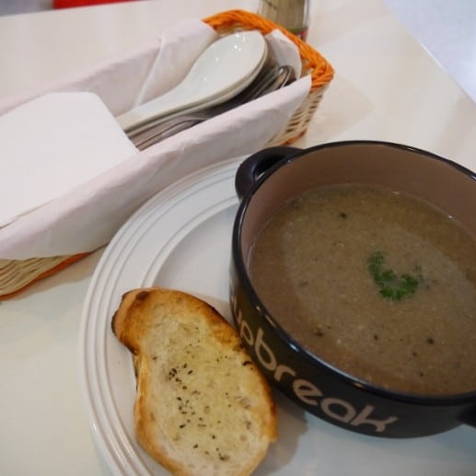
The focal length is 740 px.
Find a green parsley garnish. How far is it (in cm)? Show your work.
Location: (391, 279)
Edges: (367, 261), (413, 293)
Size in the image = √((413 - 367)² + (293 - 261)²) = 56 px
Real size ≈ 2.6 cm
Distance from the camera = focal length × real size / size in the image = 740 × 2.6 / 56 = 34.4 cm
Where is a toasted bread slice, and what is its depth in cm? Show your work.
Location: (194, 386)
Edges: (143, 290), (240, 472)
Size in the image = √((240 - 143)² + (472 - 290)²) = 206 px
Real size ≈ 9.1 cm
Distance from the camera = focal length × real size / size in the image = 740 × 9.1 / 206 = 32.7 cm
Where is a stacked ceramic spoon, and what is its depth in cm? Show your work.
Location: (208, 88)
Edges: (127, 134), (267, 53)
Size in the image = √((267 - 127)² + (134 - 53)²) = 162 px
Real size ≈ 9.6 cm
Distance from the camera = focal length × real size / size in the image = 740 × 9.6 / 162 = 43.9 cm
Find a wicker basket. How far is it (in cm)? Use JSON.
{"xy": [33, 270], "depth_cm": 37.1}
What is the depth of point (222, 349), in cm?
33.6
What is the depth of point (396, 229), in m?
0.372
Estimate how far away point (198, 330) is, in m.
0.342
